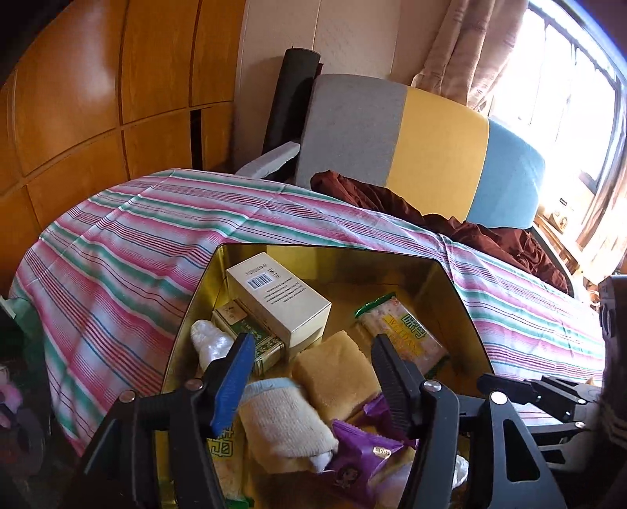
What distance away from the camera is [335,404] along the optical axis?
6.18 inches

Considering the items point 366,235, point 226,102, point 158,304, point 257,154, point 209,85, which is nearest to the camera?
point 158,304

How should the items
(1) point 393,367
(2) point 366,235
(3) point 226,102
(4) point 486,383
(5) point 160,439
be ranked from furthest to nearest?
(3) point 226,102 > (2) point 366,235 > (4) point 486,383 > (5) point 160,439 > (1) point 393,367

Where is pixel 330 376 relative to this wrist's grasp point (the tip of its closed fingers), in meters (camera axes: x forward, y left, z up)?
(0.044, -0.015, -0.045)

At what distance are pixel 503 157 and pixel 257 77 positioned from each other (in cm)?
126.0

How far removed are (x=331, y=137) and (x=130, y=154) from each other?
77.3 centimetres

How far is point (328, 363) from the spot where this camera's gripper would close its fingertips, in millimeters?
67

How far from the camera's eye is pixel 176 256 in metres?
0.305

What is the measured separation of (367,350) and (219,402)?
193 millimetres

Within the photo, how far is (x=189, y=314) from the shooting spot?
0.188 meters

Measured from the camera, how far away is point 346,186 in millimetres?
540

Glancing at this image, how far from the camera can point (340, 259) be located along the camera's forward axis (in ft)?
0.936

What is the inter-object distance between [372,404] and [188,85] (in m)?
1.183

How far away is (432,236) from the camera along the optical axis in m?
0.423

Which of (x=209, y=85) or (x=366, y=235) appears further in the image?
(x=209, y=85)

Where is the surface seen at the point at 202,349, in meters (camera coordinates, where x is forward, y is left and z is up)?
(0.172, 0.088, -0.060)

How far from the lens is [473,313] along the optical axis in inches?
11.83

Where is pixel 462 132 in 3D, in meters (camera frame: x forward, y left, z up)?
(0.695, -0.600, 0.565)

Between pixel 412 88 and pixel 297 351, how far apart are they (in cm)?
102.8

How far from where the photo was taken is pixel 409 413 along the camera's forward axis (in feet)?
0.214

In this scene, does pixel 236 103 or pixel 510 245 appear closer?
pixel 510 245

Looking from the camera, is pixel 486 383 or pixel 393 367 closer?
pixel 393 367

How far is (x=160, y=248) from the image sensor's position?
32.1 cm

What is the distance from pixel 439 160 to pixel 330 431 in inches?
38.31

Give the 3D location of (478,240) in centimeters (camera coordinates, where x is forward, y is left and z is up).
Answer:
(43.2, -36.5, 7.4)

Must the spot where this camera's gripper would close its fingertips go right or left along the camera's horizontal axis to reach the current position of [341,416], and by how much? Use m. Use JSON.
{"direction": "right", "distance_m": 0.023}

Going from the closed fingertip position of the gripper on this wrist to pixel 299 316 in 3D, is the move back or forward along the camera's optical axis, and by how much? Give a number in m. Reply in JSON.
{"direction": "forward", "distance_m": 0.068}
